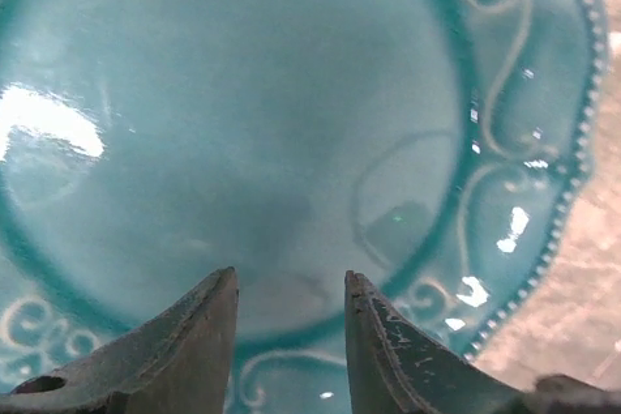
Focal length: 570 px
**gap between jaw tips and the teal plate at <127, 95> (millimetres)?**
Approx. 64mm.

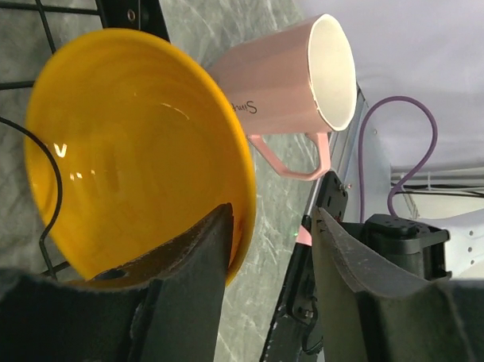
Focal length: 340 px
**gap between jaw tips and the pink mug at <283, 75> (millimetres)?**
Approx. 117mm.

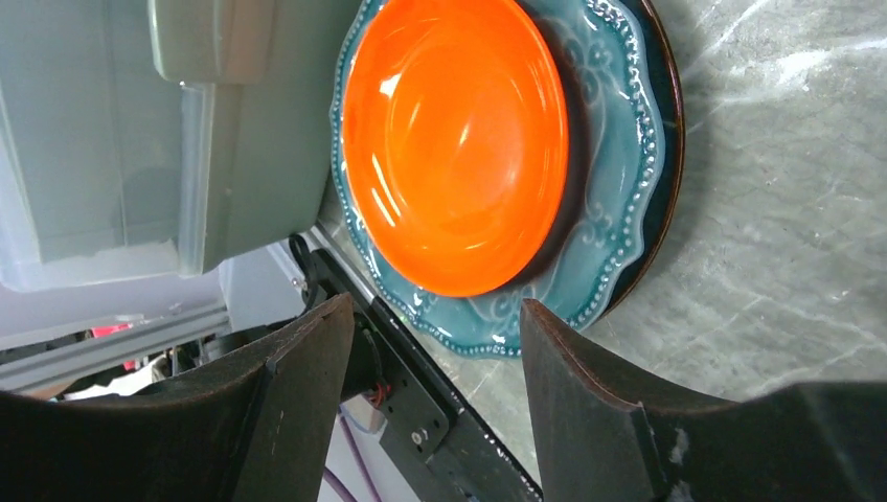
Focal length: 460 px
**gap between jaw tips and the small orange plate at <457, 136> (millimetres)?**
Approx. 106mm.

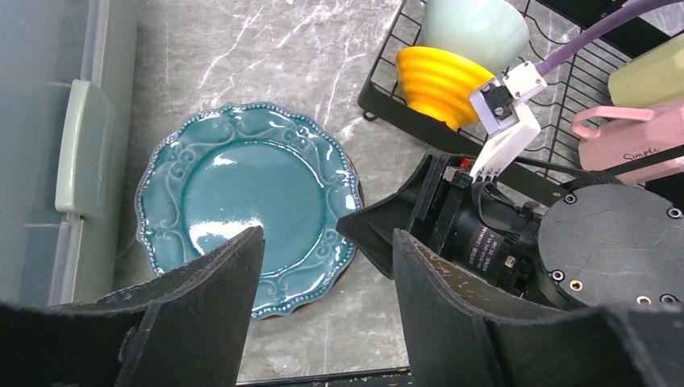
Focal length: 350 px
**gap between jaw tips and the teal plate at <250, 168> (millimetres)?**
Approx. 217mm.

